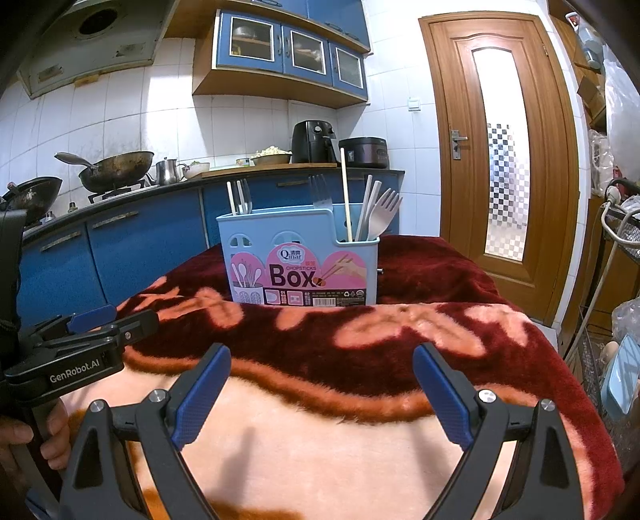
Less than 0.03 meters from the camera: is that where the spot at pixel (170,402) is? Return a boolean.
False
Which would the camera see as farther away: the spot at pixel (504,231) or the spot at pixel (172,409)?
The spot at pixel (504,231).
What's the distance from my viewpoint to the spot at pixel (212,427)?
0.129 meters.
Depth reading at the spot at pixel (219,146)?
1.089 meters.
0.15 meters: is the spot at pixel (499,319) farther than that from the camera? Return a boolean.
True
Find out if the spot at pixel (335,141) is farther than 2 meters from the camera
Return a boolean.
False
